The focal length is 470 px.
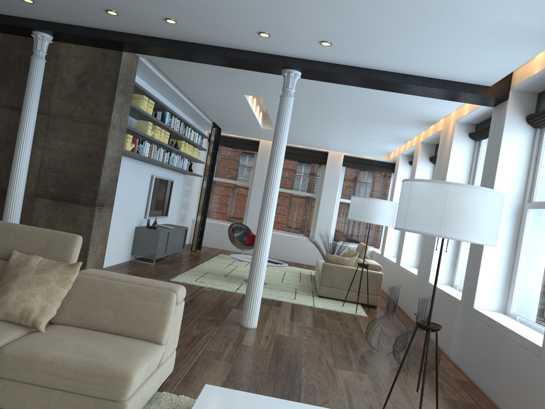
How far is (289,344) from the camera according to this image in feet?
15.9

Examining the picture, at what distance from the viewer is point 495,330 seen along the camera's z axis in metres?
4.32

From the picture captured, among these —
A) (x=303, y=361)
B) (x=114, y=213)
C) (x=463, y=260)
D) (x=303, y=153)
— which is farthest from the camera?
(x=303, y=153)

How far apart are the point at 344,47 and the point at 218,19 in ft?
4.01

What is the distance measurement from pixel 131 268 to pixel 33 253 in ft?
14.6

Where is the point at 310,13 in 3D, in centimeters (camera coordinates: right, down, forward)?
(31, -158, 390)

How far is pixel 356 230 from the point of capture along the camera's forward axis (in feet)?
41.0

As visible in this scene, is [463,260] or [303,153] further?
[303,153]

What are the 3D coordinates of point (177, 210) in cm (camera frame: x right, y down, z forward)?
(-218, 14, 1084)

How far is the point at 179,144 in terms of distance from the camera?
30.1ft

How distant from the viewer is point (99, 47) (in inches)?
223

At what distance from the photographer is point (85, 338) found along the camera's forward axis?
114 inches

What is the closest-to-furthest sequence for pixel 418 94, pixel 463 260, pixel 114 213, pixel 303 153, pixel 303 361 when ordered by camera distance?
1. pixel 303 361
2. pixel 418 94
3. pixel 463 260
4. pixel 114 213
5. pixel 303 153

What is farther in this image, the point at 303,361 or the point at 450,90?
the point at 450,90

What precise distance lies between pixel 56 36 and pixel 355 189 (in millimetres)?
8638

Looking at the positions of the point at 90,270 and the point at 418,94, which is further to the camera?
the point at 418,94

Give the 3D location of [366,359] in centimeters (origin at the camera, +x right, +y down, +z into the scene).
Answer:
(96, 157, 480)

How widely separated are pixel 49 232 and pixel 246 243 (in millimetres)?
7680

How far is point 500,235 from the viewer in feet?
16.2

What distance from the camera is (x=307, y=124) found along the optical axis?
890cm

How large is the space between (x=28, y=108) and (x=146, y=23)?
1799mm

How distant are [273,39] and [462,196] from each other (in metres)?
2.57

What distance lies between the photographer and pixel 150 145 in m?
7.33
